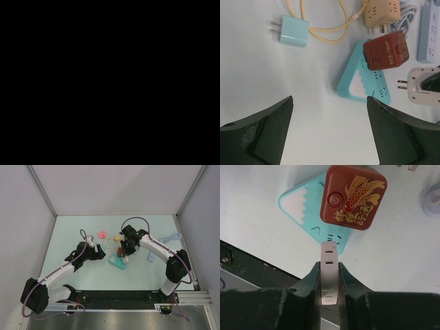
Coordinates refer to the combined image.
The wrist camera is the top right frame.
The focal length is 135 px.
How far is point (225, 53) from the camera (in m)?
0.191
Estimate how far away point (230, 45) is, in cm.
19.4
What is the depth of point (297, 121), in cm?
23.7
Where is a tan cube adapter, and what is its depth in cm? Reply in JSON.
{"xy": [382, 11], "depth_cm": 26.1}
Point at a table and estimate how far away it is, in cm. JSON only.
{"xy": [254, 76], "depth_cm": 20.8}
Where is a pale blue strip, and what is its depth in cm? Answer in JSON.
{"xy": [428, 31], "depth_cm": 38.0}
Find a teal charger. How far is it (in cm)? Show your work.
Position in the image: (294, 31)
Endpoints: (287, 44), (292, 17)
Span in pixels = √((292 - 287)² + (44 - 17)²) = 27 px
Actual span ≈ 4.4 cm
Distance from the camera = focal length × actual span / span in pixels = 135 × 4.4 / 27 = 22.0 cm
